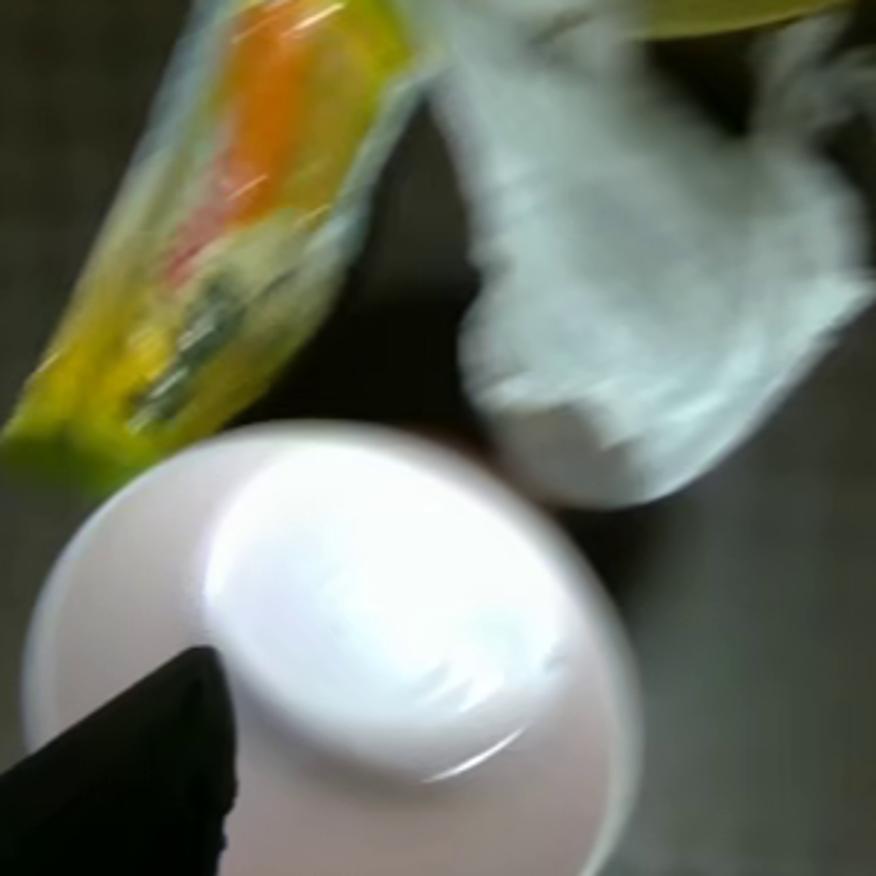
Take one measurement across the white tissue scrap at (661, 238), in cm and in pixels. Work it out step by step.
Real span ≈ 9.6 cm
Endpoints: (628, 1), (694, 474)
Span in the image = √((694 − 628)² + (474 − 1)²) = 478 px
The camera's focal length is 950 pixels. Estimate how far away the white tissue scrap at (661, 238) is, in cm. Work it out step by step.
Distance from the camera = focal length × real span ÷ span in the image = 950 × 9.6 ÷ 478 = 19.1 cm
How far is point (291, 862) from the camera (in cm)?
22.3
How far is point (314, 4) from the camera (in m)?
0.193
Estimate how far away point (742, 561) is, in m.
0.216
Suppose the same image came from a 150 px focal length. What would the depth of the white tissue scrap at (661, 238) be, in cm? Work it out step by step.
Distance from the camera = focal length × real span ÷ span in the image = 150 × 9.6 ÷ 478 = 3.0 cm
